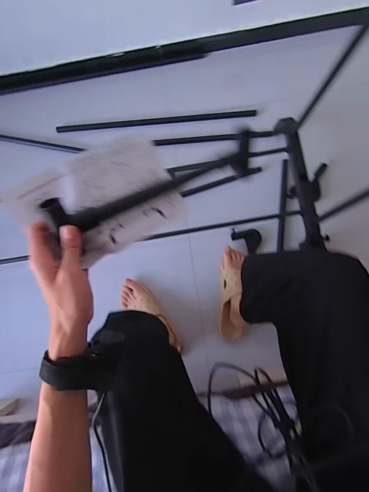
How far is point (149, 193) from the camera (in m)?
0.38
